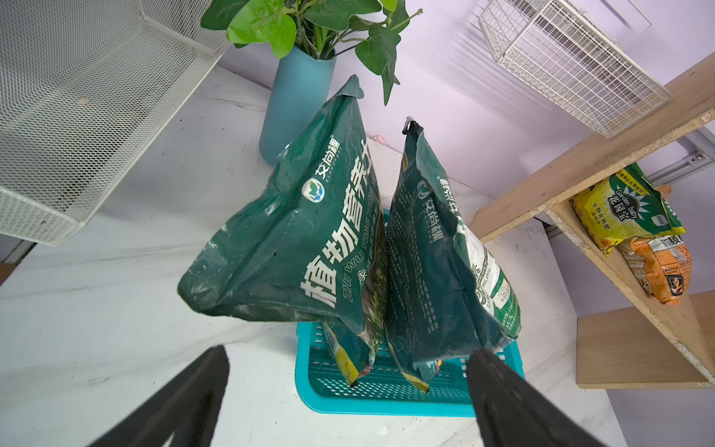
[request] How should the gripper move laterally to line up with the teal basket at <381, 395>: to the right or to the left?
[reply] Right
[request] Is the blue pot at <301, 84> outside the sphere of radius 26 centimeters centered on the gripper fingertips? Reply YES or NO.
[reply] YES
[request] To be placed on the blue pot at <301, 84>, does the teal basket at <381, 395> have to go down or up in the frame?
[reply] Up
